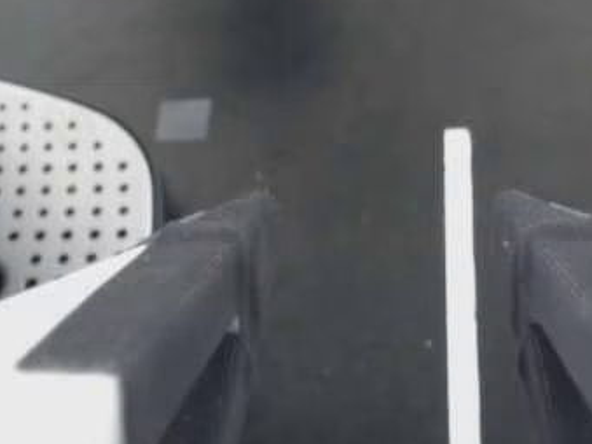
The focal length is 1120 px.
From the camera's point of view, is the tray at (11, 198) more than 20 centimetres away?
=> Yes
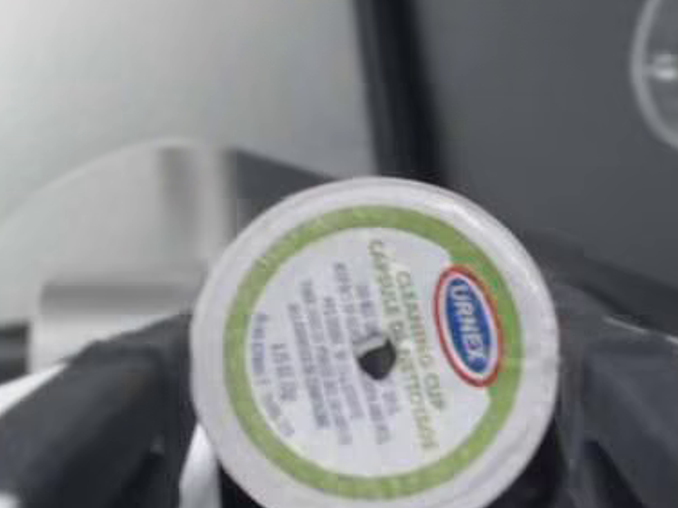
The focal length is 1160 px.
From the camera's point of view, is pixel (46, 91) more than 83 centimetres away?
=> No
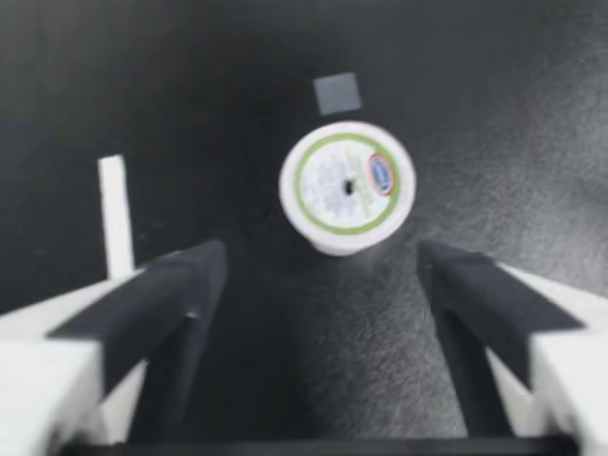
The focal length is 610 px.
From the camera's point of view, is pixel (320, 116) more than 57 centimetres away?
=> No
